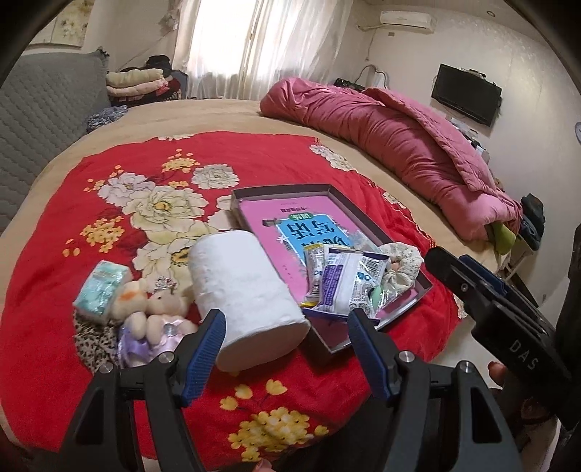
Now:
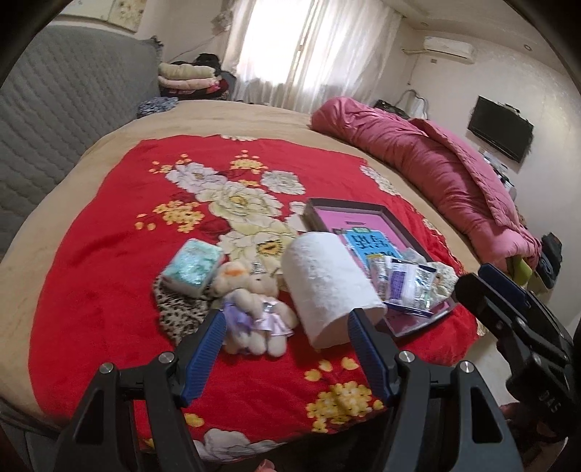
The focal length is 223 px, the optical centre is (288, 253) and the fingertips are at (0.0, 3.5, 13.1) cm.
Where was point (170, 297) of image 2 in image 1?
[84, 326]
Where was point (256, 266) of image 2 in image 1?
[162, 281]
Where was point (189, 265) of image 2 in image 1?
[92, 292]
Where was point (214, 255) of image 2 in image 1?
[118, 276]
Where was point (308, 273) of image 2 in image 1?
[201, 288]
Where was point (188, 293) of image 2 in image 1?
[97, 321]
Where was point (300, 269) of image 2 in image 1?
[197, 282]
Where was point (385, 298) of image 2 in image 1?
[316, 303]
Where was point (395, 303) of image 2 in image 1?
[326, 310]
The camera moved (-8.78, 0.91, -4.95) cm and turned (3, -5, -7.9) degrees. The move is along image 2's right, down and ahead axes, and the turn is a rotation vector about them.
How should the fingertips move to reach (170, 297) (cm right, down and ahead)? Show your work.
In image 1: (84, 326)
Lens distortion: too large to triangulate
Estimated depth ~ 22.5 cm
Right of the camera ~ -13.4 cm
Down from the camera ~ 5.0 cm
From the fingertips = (right, down, depth) - fingertips = (-13.4, 5.0, 22.5) - (0.0, 3.5, 13.1) = (-13.4, 1.5, 9.4) cm
If I closed now, would that point be between the fingertips? no
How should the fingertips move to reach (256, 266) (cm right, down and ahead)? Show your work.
In image 1: (162, 281)
Lens distortion: too large to triangulate
Estimated depth ~ 30.5 cm
Right of the camera = (x - centre x) * depth / focal length = (256 - 288) * 30.5 / 223 = -4.4 cm
Down from the camera = (y - centre y) * depth / focal length = (266 - 253) * 30.5 / 223 = 1.8 cm
From the fingertips = (right, down, depth) - fingertips = (-4.4, 1.8, 30.5) - (0.0, 3.5, 13.1) = (-4.4, -1.7, 17.4) cm
If I closed now, would that point be between the fingertips? no
